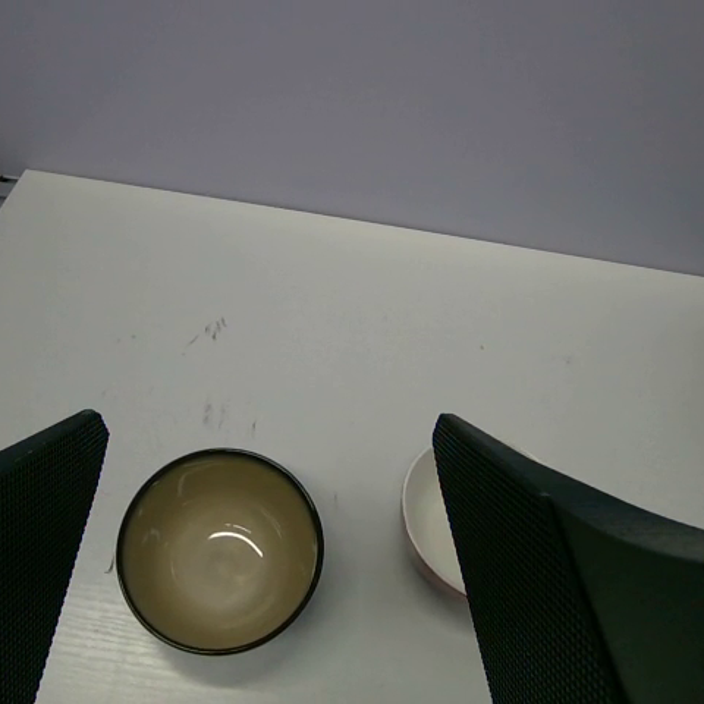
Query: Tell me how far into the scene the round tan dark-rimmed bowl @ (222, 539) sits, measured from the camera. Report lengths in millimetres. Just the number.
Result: 394
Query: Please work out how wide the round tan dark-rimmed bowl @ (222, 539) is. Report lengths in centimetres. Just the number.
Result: 12.3
